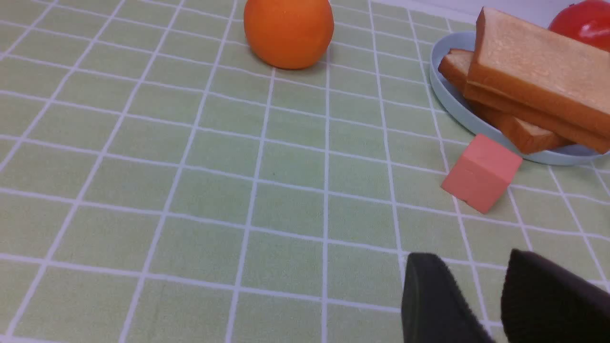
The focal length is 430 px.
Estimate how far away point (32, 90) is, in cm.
29.1
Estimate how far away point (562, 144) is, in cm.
33.6
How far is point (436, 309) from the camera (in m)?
0.09
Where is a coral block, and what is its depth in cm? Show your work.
Location: (482, 172)
Opposite edges: (464, 201), (500, 144)
Apparent size = sqrt((500 - 464)**2 + (201 - 144)**2) = 67 px
Actual size ~ 4.7 cm
Distance from the camera = focal length * actual size / apparent size = 430 * 4.7 / 67 = 30.2 cm
